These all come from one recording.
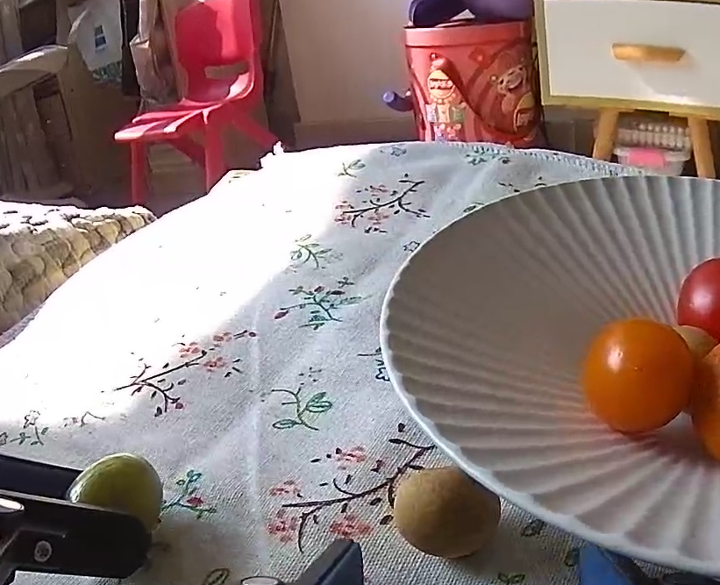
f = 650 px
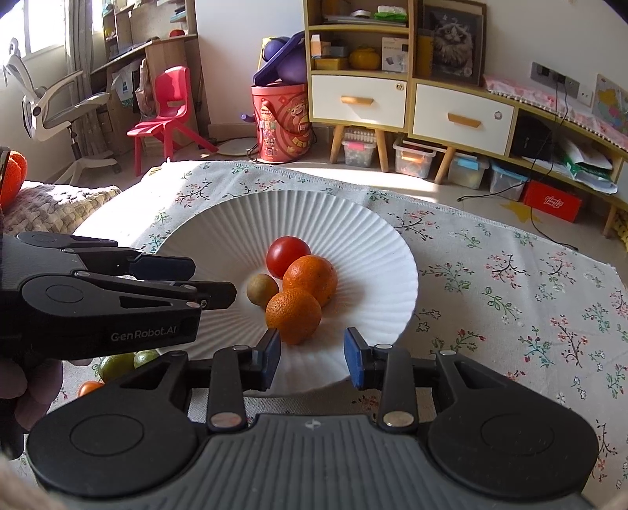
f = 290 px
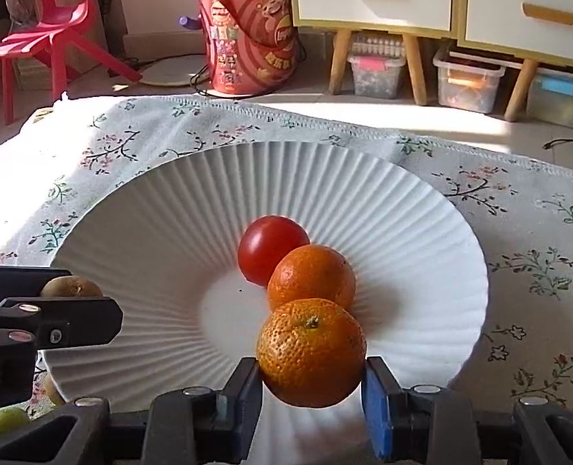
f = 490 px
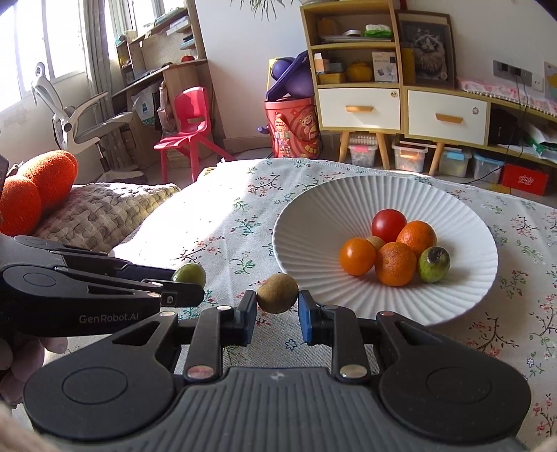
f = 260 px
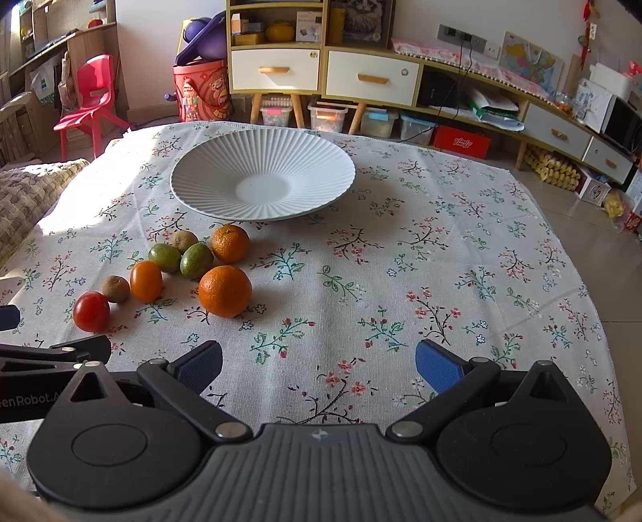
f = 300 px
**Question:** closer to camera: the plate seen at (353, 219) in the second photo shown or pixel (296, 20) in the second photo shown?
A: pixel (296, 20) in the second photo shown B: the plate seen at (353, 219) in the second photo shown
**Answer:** B: the plate seen at (353, 219) in the second photo shown

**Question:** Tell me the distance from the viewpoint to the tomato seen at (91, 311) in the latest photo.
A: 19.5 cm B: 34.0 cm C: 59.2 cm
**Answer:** A: 19.5 cm

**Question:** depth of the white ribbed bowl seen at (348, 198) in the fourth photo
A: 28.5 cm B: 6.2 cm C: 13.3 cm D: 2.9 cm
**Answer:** A: 28.5 cm

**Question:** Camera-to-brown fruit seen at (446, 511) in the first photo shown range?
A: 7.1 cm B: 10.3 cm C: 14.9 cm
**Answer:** C: 14.9 cm

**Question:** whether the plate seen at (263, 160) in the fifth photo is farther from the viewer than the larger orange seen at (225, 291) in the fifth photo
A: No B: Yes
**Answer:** B: Yes

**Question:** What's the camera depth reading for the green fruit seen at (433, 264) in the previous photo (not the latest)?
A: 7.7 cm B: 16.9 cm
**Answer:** B: 16.9 cm

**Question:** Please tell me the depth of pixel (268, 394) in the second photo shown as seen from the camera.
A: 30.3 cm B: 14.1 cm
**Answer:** B: 14.1 cm

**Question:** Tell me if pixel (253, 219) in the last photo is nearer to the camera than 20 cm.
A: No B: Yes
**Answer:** A: No

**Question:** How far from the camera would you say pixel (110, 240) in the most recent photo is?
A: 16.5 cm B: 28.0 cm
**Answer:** B: 28.0 cm

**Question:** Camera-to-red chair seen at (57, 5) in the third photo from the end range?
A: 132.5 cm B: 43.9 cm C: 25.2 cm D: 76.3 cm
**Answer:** A: 132.5 cm

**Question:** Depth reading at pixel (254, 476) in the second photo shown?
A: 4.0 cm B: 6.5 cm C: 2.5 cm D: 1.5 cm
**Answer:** A: 4.0 cm

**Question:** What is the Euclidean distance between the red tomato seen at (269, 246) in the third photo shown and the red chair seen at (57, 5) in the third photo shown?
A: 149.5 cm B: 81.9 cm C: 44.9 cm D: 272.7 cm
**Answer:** A: 149.5 cm

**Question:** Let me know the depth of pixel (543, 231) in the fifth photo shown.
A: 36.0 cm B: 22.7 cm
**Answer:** A: 36.0 cm

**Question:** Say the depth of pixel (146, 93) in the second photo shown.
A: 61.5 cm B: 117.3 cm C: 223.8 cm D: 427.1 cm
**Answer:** B: 117.3 cm

